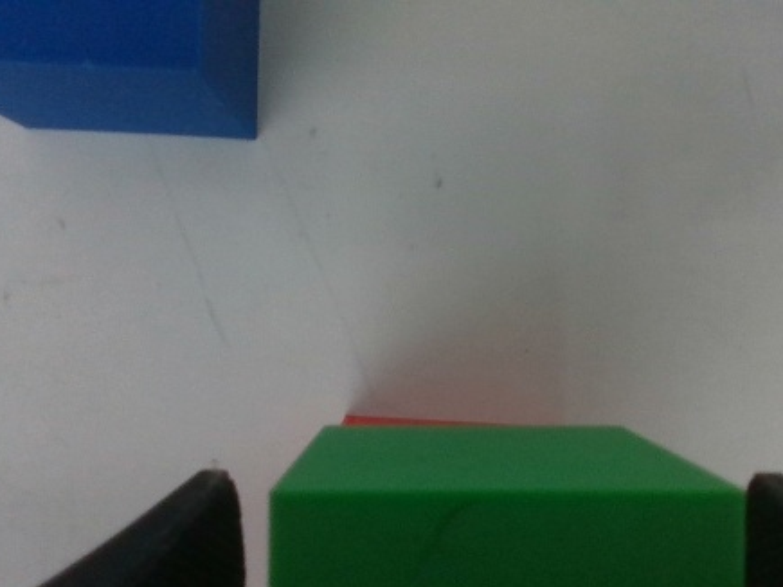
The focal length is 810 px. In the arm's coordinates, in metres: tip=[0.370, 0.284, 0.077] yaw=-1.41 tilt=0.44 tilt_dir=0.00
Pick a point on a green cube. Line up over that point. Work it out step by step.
Green cube: at (468, 537)
Spot straight below the gripper: (477, 547)
Error right in the image ≈ -0.004 m
Error up in the image ≈ 0.006 m
Image right, in the arm's axes = (cos(yaw), sin(yaw)) = (cos(-1.41), sin(-1.41)) = (0.160, -0.987)
Image up, in the arm's axes = (-sin(yaw), cos(yaw)) = (0.987, 0.160)
Move = error right * image right + error up * image up = -0.004 * (0.160, -0.987) + 0.006 * (0.987, 0.160) = (0.005, 0.005) m
Goal = tip + move = (0.370, 0.284) + (0.005, 0.005) = (0.375, 0.289) m
Distance to move = sqrt(0.005^2 + 0.005^2) = 0.007 m
Lined up before the move (within 0.02 m)? 0.007 < 0.02, so yes
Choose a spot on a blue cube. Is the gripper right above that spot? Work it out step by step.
Blue cube: at (128, 65)
Spot straight below the gripper: (477, 547)
Error right in the image ≈ -0.052 m
Error up in the image ≈ 0.072 m
Image right, in the arm's axes = (cos(yaw), sin(yaw)) = (cos(-1.41), sin(-1.41)) = (0.160, -0.987)
Image up, in the arm's axes = (-sin(yaw), cos(yaw)) = (0.987, 0.160)
Move = error right * image right + error up * image up = -0.052 * (0.160, -0.987) + 0.072 * (0.987, 0.160) = (0.063, 0.063) m
Goal = tip + move = (0.370, 0.284) + (0.063, 0.063) = (0.433, 0.347) m
Distance to move = sqrt(0.063^2 + 0.063^2) = 0.089 m
Lined up (within 0.02 m)? 0.089 >= 0.02, so no
